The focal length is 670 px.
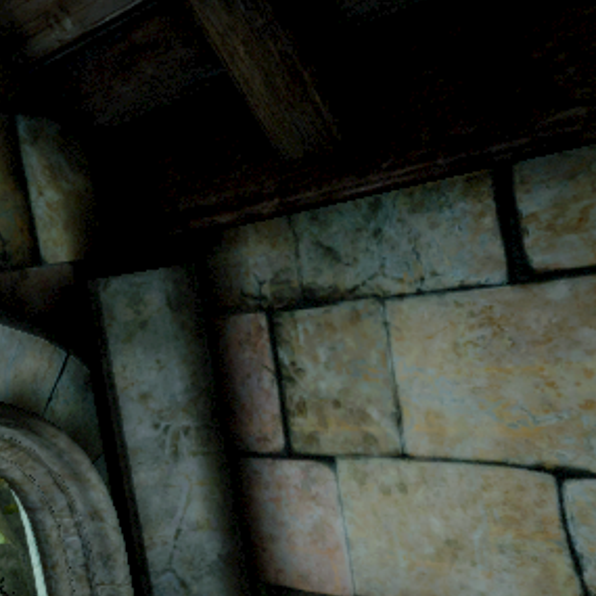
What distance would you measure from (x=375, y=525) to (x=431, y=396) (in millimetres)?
420

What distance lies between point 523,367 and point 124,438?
1098mm

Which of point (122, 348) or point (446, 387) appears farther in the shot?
point (122, 348)

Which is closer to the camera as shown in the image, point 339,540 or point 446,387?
point 446,387

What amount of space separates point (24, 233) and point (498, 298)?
1.31 meters

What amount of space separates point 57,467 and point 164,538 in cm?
39

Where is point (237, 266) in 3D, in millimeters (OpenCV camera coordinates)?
(-195, -88, 2012)

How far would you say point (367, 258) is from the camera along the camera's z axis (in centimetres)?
181

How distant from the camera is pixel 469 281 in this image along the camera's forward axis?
1697 mm

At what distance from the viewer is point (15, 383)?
5.74 feet

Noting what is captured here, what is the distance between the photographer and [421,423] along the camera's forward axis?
1.79 meters

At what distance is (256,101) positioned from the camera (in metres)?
1.67

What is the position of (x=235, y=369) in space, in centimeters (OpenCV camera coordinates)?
(-21, 23, 206)

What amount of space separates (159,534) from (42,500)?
381 millimetres

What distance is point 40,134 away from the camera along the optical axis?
200cm

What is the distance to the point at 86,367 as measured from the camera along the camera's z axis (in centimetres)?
199

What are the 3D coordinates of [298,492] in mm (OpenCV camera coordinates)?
(-12, 588, 1999)

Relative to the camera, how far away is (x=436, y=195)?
1.71m

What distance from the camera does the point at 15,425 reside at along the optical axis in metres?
1.73

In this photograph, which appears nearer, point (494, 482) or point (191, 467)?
point (494, 482)

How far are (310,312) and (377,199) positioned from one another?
36 cm
